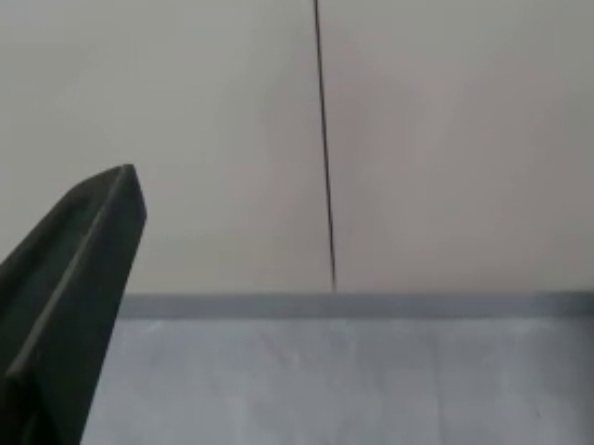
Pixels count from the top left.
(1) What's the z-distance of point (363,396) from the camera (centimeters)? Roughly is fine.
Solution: 86 centimeters
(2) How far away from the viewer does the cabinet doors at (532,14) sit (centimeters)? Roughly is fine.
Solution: 57 centimeters
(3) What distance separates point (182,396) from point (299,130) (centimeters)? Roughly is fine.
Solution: 39 centimeters
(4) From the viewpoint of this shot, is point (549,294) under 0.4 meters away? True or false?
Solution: false
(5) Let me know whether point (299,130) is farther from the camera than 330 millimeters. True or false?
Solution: true
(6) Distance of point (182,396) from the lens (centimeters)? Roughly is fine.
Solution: 88 centimeters
